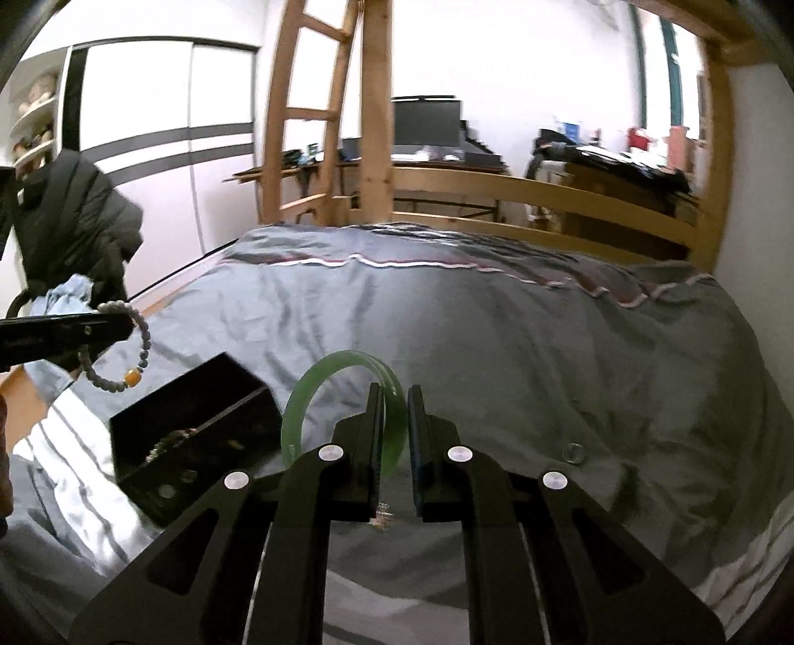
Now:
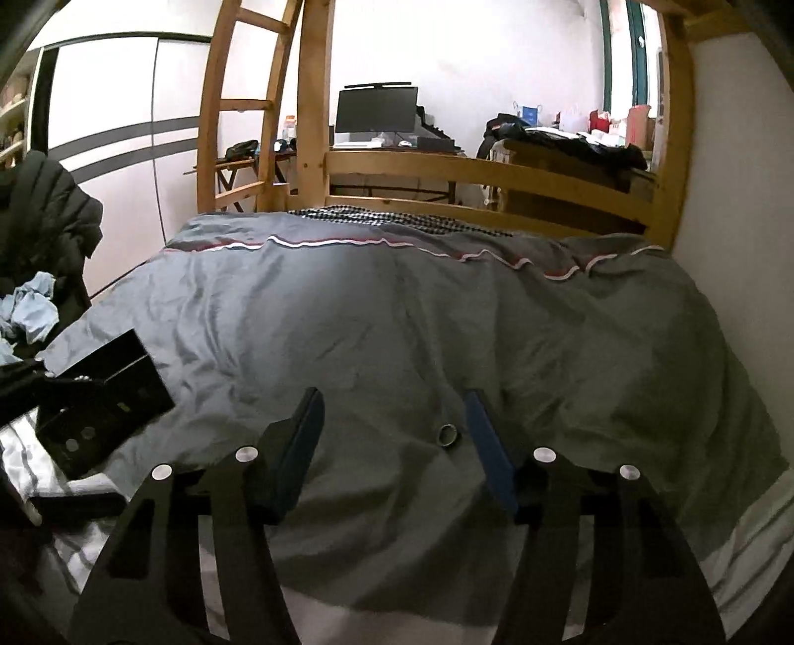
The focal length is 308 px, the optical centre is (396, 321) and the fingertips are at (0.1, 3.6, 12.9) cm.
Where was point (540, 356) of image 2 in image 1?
[627, 379]
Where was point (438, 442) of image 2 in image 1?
[567, 460]
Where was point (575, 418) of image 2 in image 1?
[662, 433]
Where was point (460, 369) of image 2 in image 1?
[571, 393]
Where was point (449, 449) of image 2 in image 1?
[579, 465]
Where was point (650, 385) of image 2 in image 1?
[714, 404]
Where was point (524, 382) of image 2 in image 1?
[621, 404]
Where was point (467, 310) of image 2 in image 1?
[565, 338]
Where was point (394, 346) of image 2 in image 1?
[510, 373]
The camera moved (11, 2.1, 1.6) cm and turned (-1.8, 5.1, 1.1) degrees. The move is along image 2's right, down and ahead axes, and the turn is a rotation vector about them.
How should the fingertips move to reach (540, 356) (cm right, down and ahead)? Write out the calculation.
In image 1: (627, 379)
Lens distortion: too large to triangulate
Depth ≈ 32.5 cm
Right of the camera ≈ 16.5 cm
Down from the camera ≈ 4.1 cm
From the fingertips = (right, down, depth) − fingertips = (16.5, 4.1, 32.5) − (0.1, 3.6, 12.9) = (16.4, 0.5, 19.6) cm
If I closed now, would that point be between the fingertips? no
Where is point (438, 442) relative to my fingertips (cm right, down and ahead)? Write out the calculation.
In image 1: (567, 460)
Lens distortion: too large to triangulate
Depth ≈ 24.8 cm
Right of the camera ≈ 3.6 cm
Down from the camera ≈ 10.4 cm
From the fingertips = (right, down, depth) − fingertips = (3.6, 10.4, 24.8) − (0.1, 3.6, 12.9) = (3.5, 6.8, 11.9) cm
If I closed now, would that point be between the fingertips? no
